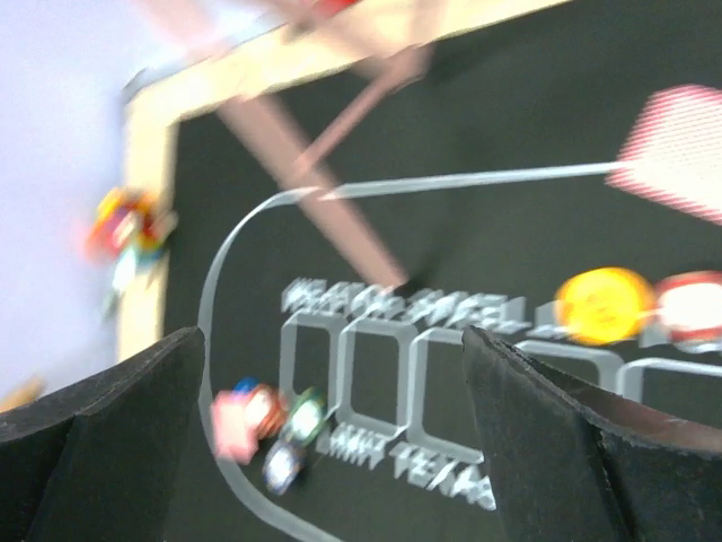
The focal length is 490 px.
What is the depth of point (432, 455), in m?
0.405
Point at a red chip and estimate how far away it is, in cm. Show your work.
Pixel: (705, 299)
Edge pixels: (705, 271), (705, 341)
Apparent span = 341 - 271 = 70 px
True span ≈ 4.0 cm
Distance from the camera = focal length * true span / apparent span = 490 * 4.0 / 70 = 28.0 cm
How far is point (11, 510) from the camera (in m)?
0.062
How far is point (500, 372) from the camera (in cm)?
11.5
